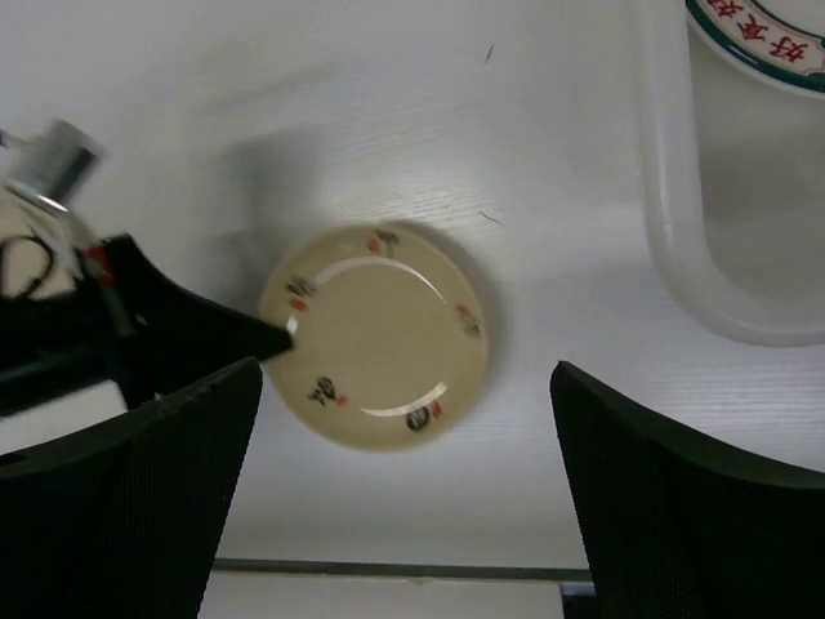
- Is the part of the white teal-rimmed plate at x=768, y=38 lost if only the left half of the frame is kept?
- yes
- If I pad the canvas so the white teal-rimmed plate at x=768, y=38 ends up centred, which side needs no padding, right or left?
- left
